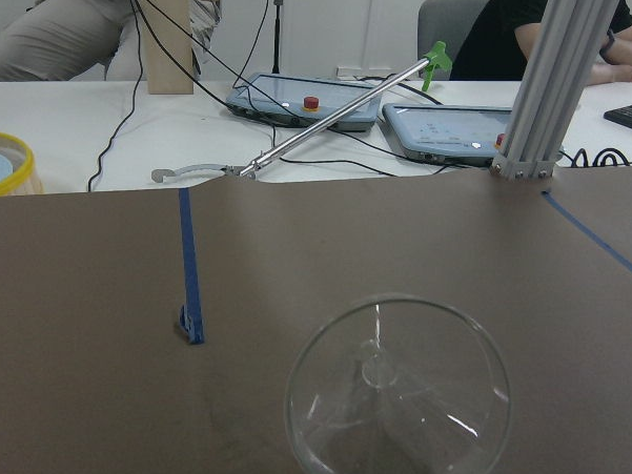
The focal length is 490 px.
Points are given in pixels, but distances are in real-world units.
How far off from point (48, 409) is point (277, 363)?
0.14 m

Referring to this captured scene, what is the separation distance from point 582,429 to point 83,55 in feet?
4.03

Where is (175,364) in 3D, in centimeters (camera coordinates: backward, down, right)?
(-31.9, 8.3, -9.2)

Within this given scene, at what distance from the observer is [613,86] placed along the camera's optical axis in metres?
1.16

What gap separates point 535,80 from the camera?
1.796 feet

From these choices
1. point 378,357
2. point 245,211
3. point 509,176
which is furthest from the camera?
point 509,176

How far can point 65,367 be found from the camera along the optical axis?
31.0 centimetres

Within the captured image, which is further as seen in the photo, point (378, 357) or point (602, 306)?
point (602, 306)

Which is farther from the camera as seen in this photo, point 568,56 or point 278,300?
point 568,56

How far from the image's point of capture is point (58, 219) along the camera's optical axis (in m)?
0.44

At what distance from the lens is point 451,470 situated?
27.6 cm

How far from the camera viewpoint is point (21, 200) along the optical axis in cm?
46.5

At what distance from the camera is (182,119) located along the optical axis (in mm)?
852

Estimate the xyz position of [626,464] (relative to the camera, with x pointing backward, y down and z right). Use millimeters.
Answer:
(-289, 134, 183)

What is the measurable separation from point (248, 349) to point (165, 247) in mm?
138

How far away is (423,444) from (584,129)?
83.0 centimetres

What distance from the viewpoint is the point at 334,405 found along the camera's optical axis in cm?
30.4

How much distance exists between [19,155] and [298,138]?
15.19 inches

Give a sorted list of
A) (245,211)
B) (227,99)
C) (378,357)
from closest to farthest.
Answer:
(378,357), (245,211), (227,99)

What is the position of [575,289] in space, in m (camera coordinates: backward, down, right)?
(-0.423, 0.045, 0.224)

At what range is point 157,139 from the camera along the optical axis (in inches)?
30.67

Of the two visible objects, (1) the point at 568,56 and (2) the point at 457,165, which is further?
(2) the point at 457,165

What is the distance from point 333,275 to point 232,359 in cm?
12.1
